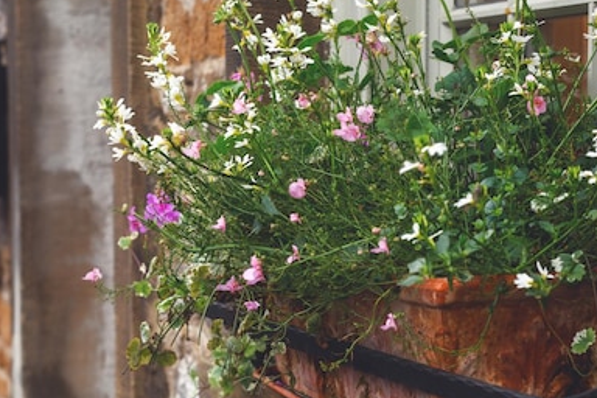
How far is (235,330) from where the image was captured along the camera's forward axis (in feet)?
7.74

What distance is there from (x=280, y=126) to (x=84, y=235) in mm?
2808

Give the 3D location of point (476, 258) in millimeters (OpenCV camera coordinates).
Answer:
(241, 81, 1835)

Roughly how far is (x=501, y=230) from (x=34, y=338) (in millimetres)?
3283

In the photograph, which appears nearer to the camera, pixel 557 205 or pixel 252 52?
pixel 557 205

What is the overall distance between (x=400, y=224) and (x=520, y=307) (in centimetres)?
22

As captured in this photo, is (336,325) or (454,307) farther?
(336,325)

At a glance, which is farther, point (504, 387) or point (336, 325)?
point (336, 325)

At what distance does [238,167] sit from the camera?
2204 millimetres

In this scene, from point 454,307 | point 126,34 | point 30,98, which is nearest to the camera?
point 454,307

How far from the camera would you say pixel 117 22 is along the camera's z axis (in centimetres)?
359

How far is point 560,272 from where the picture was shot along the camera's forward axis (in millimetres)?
1782

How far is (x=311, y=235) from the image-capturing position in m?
2.10

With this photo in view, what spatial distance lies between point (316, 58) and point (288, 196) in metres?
0.25

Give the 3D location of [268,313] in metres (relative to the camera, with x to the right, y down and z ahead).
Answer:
(-0.05, 0.19, 2.29)

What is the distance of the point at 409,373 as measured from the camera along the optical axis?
1946 millimetres

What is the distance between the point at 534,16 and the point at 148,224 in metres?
0.79

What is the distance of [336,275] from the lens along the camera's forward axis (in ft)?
6.80

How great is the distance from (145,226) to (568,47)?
32.9 inches

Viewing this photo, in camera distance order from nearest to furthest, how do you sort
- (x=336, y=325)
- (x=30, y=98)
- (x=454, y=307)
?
(x=454, y=307), (x=336, y=325), (x=30, y=98)

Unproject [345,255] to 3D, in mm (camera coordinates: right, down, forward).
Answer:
(70, 84, 2008)

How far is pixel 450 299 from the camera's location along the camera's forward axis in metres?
1.82

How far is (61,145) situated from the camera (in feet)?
16.2
